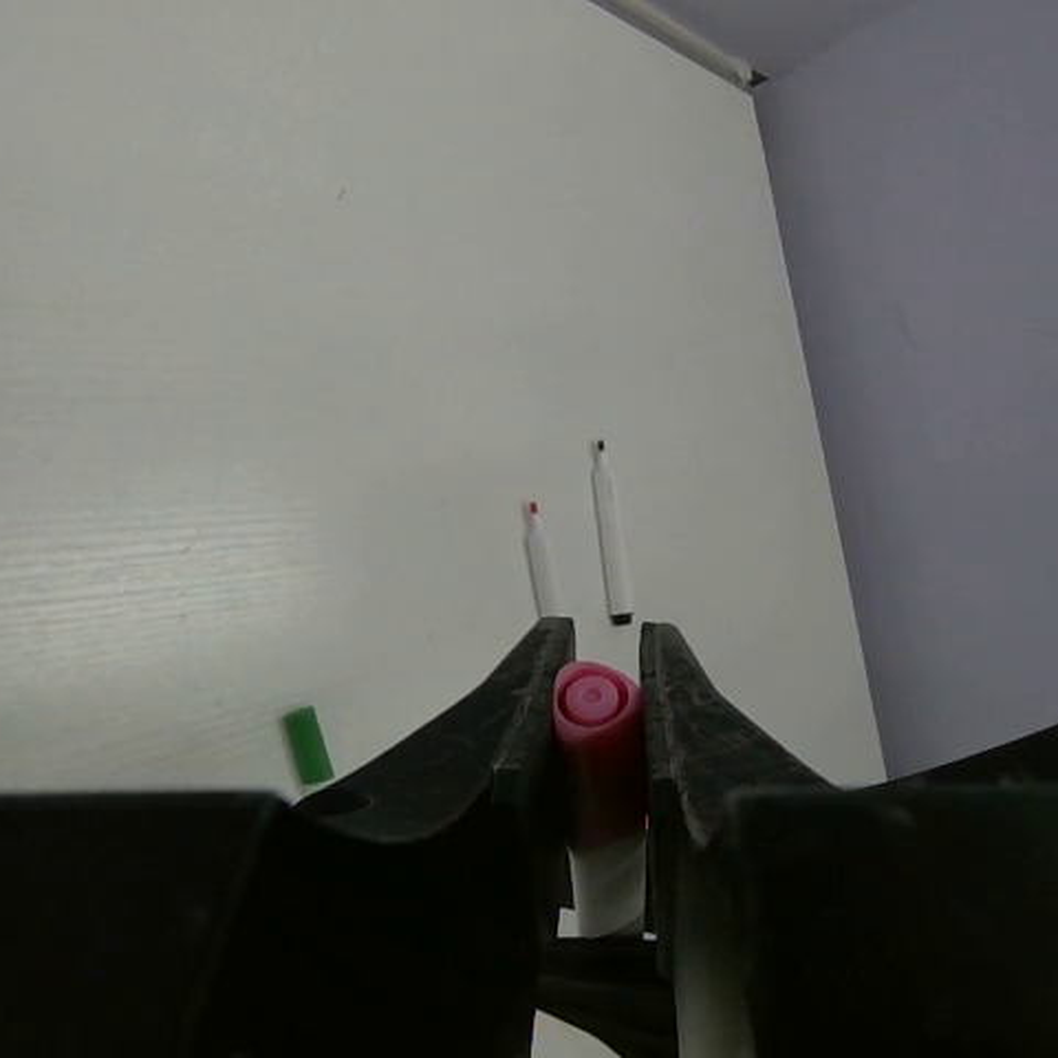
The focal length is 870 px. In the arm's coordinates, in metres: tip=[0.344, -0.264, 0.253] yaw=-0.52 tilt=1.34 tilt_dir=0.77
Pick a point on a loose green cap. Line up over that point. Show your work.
Loose green cap: pixel (305, 746)
Going straight down, the gripper lands at: (98, 733)
Error right in the image ≈ 0.076 m
Error up in the image ≈ 0.001 m
Image right, in the arm's axes = (cos(yaw), sin(yaw)) = (cos(-0.52), sin(-0.52)) = (0.868, -0.497)
Image up, in the arm's axes = (-sin(yaw), cos(yaw)) = (0.497, 0.868)
Move = error right × image right + error up × image up = 0.076 × (0.868, -0.497) + 0.001 × (0.497, 0.868) = (0.066, -0.037) m
Target = tip + move = (0.344, -0.264) + (0.066, -0.037) = (0.410, -0.301) m
Distance to move = √(0.066² + (-0.037)²) = 0.076 m
Lined up before moving (within 0.02 m)? 0.076 ≥ 0.02, so no
